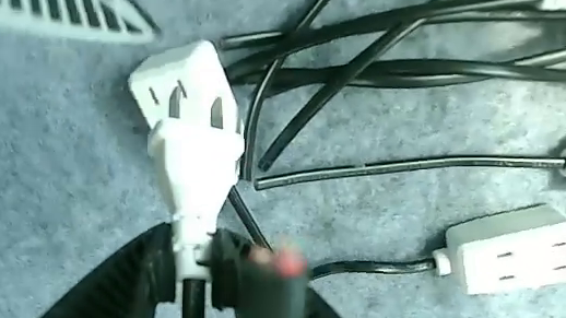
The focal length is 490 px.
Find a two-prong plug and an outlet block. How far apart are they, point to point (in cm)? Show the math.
Two-prong plug: pixel (196, 168), depth ≈ 13.6 cm
Outlet block: pixel (511, 255), depth ≈ 20.7 cm
Offset in the image plane ≈ 13.3 cm
Depth offset = 20.7 − 13.6 = 7.1 cm
Straight-line distance = √(offset in the image plane² + depth offset²) = √(13.3² + 7.1²) = 15.1 cm
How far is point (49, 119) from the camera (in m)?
0.198
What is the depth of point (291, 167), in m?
0.209
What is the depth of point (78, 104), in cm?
19.6
